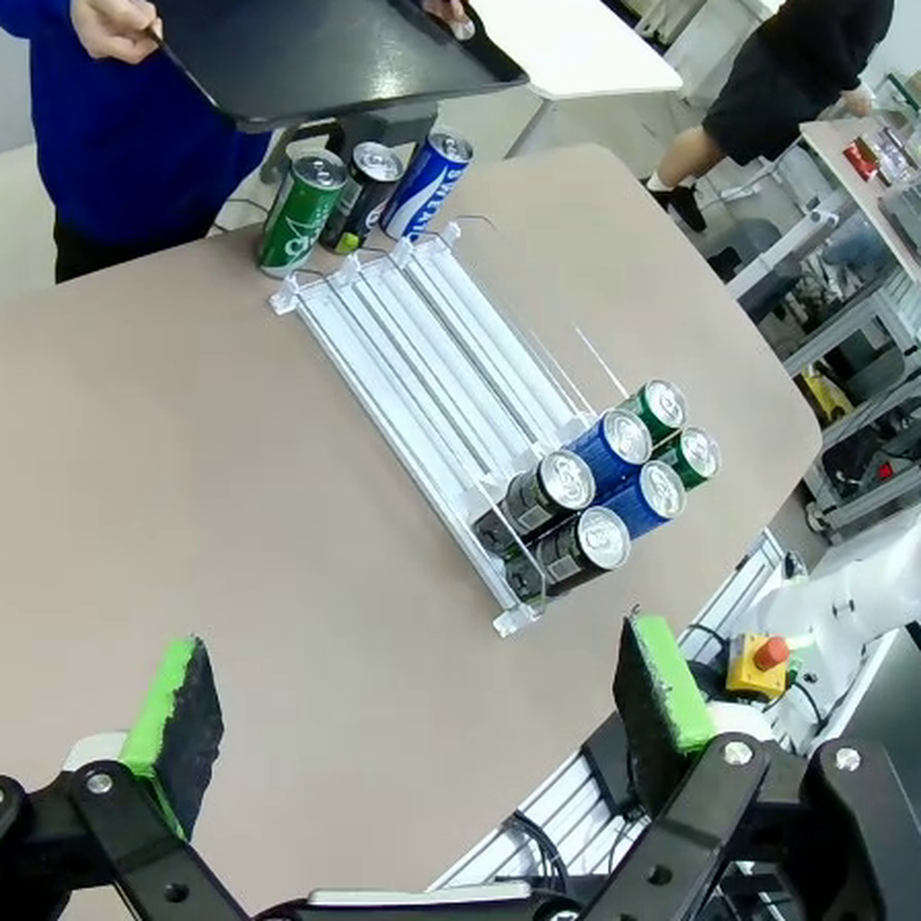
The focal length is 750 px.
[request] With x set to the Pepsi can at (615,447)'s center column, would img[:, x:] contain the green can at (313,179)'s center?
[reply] No
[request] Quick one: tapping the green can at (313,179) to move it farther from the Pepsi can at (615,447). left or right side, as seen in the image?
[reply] Right
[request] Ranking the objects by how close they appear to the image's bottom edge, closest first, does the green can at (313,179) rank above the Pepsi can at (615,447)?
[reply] No
